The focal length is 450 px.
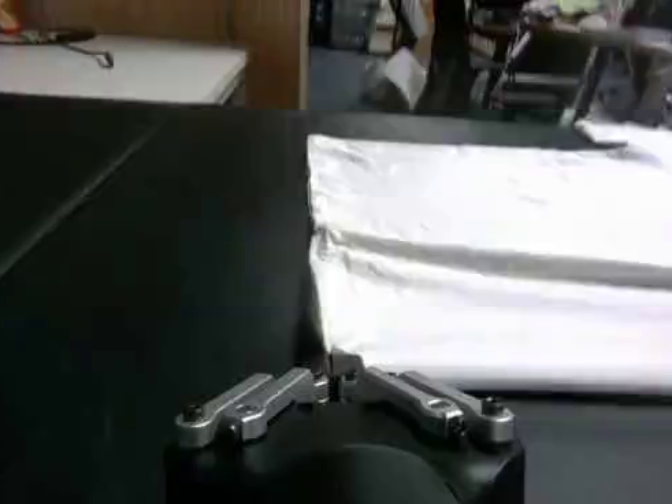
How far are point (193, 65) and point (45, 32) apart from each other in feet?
1.75

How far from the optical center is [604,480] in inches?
7.50

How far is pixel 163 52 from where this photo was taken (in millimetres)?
963

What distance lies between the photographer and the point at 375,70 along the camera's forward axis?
155.91 inches

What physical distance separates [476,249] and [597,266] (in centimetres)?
7.9

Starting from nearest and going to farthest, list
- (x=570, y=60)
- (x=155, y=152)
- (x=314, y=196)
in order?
(x=314, y=196) → (x=155, y=152) → (x=570, y=60)

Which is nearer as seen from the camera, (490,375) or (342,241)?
(490,375)

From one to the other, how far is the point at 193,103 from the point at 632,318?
0.56 metres

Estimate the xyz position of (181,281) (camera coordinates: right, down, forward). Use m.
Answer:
(-0.097, 0.018, 0.278)

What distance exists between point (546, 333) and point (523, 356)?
0.094ft

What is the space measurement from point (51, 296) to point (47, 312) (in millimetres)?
15

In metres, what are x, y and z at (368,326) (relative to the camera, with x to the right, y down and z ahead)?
(0.018, 0.041, 0.249)

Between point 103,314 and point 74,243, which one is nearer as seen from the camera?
point 103,314

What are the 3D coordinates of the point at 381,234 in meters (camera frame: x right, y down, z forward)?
(0.031, -0.012, 0.322)

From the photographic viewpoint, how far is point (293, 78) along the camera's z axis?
103.9 centimetres

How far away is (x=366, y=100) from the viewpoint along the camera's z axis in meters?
3.87

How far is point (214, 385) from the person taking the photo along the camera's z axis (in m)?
0.21

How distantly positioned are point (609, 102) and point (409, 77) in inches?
52.47

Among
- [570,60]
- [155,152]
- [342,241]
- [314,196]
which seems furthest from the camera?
[570,60]

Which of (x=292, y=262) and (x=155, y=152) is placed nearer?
(x=292, y=262)

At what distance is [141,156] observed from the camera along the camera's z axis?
441 mm

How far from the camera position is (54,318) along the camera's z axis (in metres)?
0.24

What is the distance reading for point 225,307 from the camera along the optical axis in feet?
0.86
